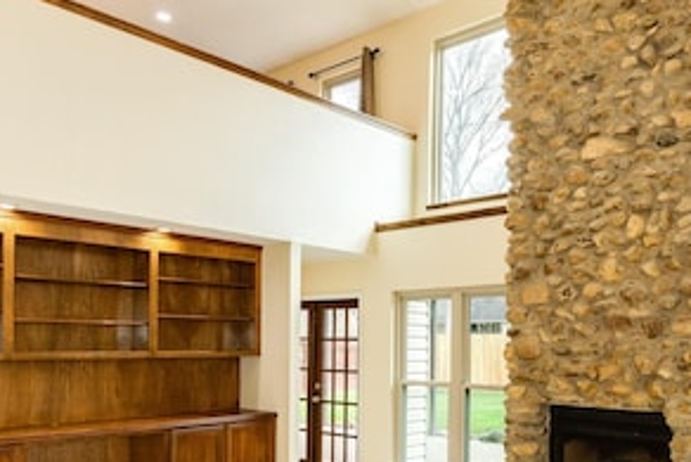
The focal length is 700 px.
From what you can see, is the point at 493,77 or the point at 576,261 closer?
the point at 576,261

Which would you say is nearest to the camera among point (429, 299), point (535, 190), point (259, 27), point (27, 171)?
point (27, 171)

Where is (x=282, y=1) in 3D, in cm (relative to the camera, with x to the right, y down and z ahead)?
(-63, -236, 790)

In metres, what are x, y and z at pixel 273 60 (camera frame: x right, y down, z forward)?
(-0.88, -2.07, 9.28)

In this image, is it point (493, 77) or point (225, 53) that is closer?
point (493, 77)

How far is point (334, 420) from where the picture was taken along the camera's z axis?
7.50 m

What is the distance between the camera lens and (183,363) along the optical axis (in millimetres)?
6385

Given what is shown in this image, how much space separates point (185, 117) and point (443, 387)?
331 centimetres

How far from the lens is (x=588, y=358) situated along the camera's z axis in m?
5.06

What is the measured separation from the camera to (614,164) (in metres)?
5.18

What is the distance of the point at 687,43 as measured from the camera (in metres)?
4.91

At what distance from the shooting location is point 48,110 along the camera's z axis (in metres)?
4.83

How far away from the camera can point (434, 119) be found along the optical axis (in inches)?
296

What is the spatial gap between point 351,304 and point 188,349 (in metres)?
1.89

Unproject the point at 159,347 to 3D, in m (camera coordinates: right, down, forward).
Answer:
(-1.62, 1.04, 6.17)

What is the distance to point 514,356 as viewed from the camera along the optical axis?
216 inches

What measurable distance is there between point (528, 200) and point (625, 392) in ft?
5.58

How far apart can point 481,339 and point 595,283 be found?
5.01 ft

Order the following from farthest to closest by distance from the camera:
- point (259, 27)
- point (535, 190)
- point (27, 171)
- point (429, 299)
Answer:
1. point (259, 27)
2. point (429, 299)
3. point (535, 190)
4. point (27, 171)

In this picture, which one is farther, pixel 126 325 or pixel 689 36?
pixel 126 325

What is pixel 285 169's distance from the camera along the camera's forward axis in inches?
246

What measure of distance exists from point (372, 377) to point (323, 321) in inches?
41.0

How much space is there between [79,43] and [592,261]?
3.88 metres
